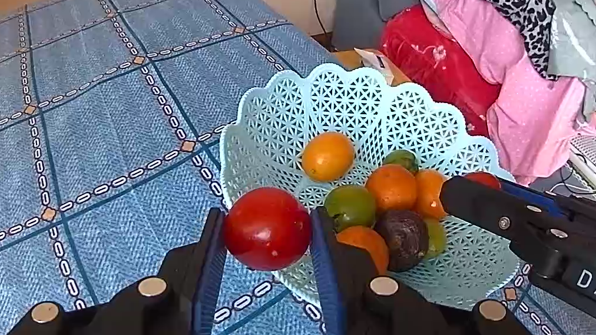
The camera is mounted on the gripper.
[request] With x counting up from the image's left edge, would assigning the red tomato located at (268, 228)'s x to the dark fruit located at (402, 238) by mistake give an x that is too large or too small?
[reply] Too small.
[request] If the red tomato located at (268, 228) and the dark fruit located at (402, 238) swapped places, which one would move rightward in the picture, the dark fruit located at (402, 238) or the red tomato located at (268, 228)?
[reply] The red tomato.
